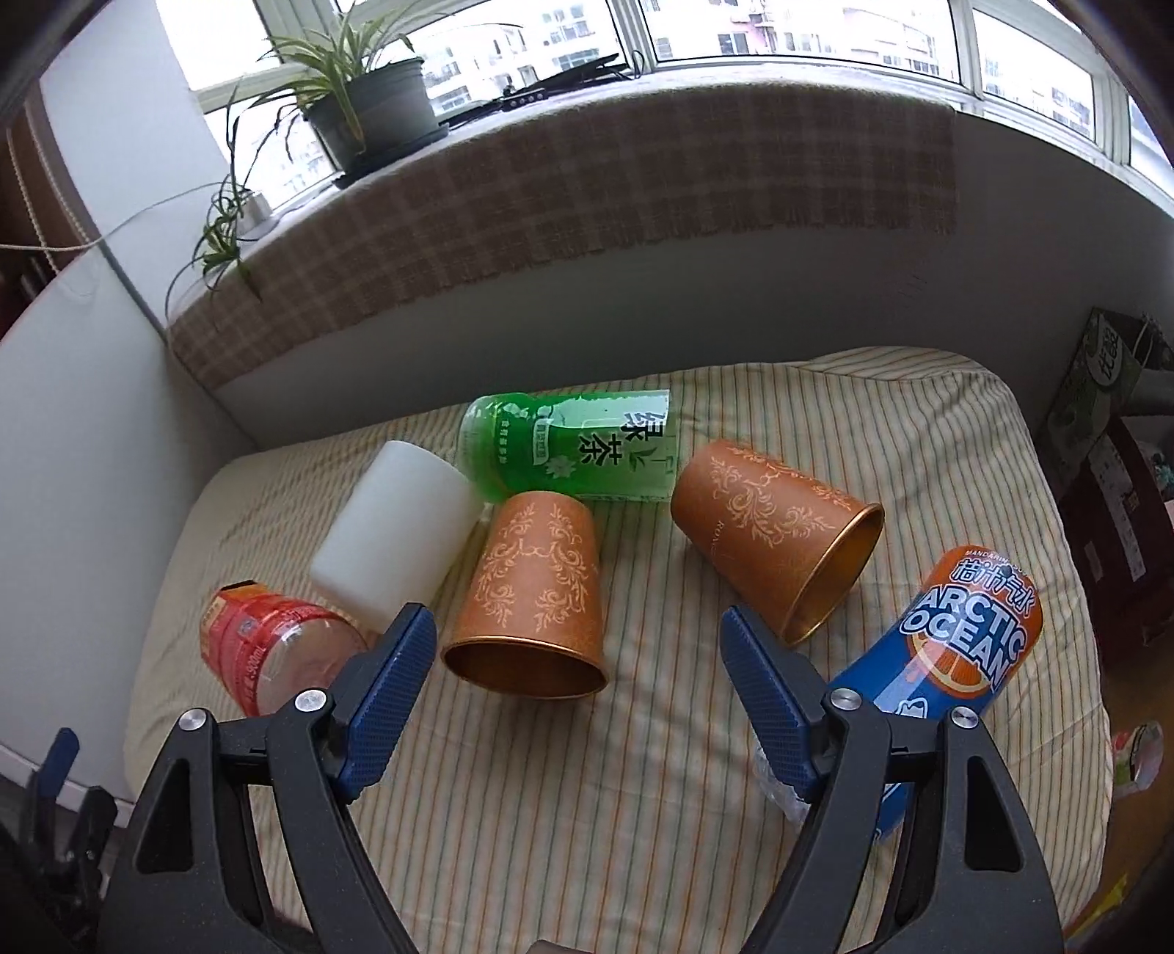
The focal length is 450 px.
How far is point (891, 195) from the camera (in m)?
0.244
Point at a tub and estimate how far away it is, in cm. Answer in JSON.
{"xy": [397, 533], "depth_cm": 21.5}
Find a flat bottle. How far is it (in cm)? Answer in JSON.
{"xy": [276, 646], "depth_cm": 16.9}
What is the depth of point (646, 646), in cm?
20.8
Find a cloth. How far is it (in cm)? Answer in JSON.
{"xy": [588, 808], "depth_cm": 16.7}
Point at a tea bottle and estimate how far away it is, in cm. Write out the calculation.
Pixel: (569, 445)
Opposite edges: (458, 447), (676, 446)
Span in the image = sqrt((676 - 458)**2 + (447 - 446)**2) = 218 px
Real span ~ 11.6 cm
Distance from the camera = focal length * real span / span in the image = 450 * 11.6 / 218 = 23.9 cm
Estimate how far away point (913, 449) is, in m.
0.211
